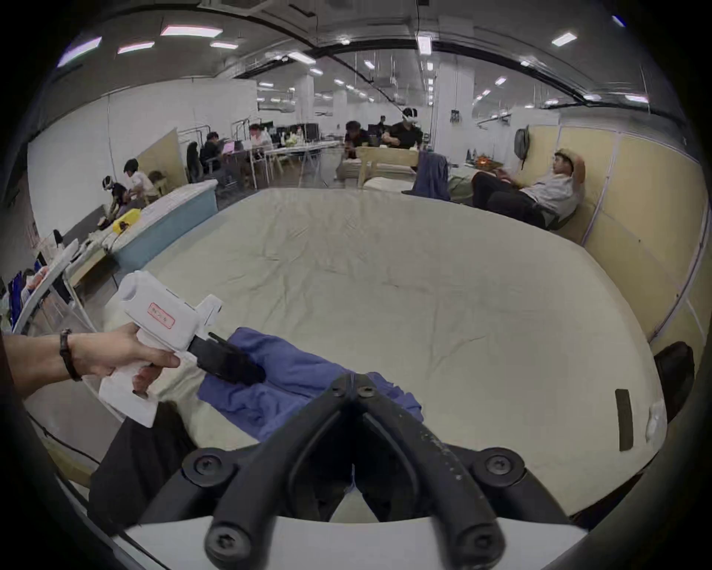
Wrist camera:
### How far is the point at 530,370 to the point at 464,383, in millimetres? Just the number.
150

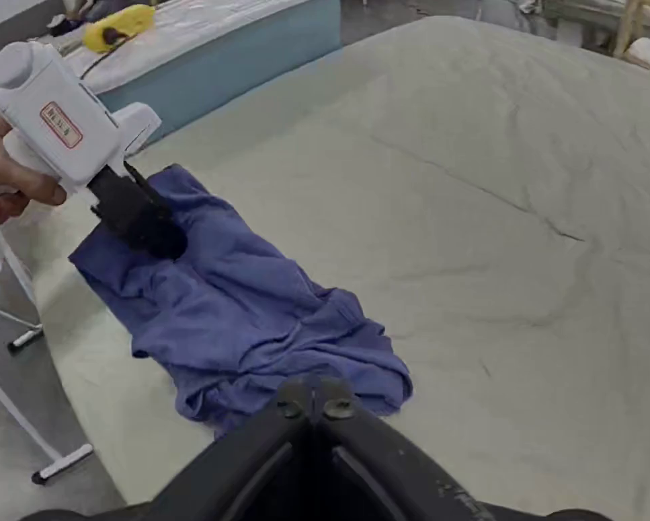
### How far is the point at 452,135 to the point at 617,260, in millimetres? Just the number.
277

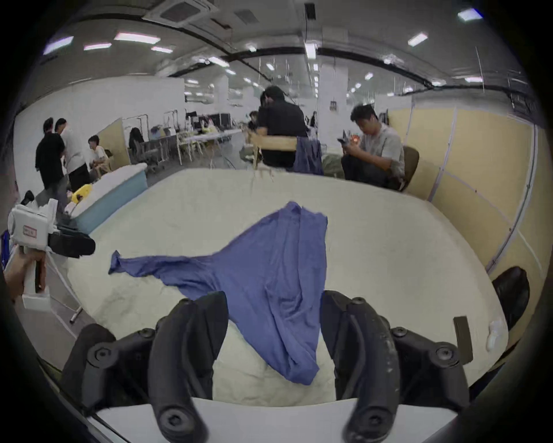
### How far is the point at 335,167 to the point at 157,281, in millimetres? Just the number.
2029

